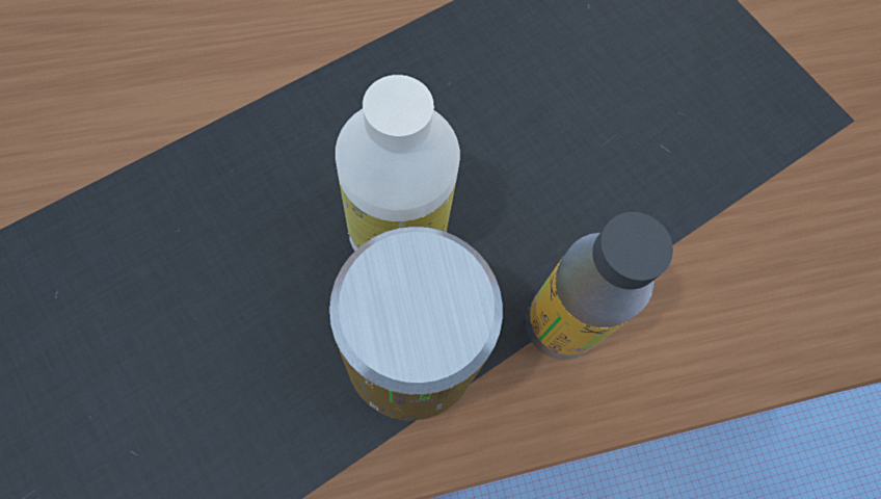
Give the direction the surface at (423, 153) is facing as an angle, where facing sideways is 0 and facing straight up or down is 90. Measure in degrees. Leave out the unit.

32

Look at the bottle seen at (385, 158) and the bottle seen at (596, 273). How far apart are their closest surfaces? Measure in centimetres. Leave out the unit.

6.3

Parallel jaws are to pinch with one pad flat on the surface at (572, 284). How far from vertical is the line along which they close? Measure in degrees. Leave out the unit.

71

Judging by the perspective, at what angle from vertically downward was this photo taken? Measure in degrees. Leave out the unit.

21

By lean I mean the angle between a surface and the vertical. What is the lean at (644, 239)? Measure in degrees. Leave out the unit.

90

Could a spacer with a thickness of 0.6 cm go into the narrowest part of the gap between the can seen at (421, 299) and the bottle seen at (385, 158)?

Yes

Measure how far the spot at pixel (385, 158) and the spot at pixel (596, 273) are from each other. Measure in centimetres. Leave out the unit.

10.5

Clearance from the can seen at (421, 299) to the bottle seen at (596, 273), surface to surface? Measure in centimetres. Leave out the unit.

3.3

